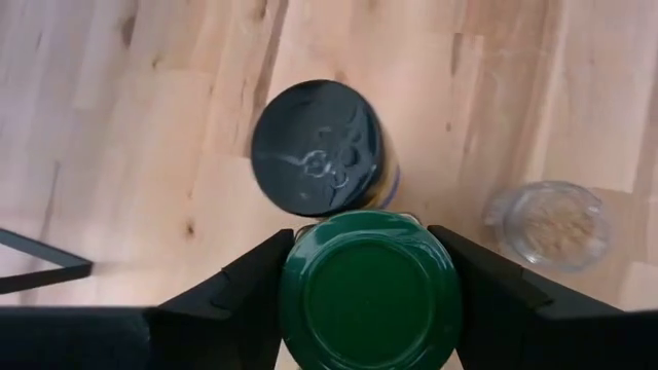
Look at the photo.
Q1. Looking at this photo, what's the depth of the black lid @ x=320, y=147? I need it in cm.
A1. 10.5 cm

Q2. Looking at this photo, what's the depth of point x=546, y=292? I need it in cm.
A2. 6.4 cm

Q3. Looking at this photo, what's the depth of point x=343, y=27? I need it in cm.
A3. 22.7 cm

Q4. Looking at this photo, what's the depth of point x=75, y=179? I need it in cm.
A4. 27.2 cm

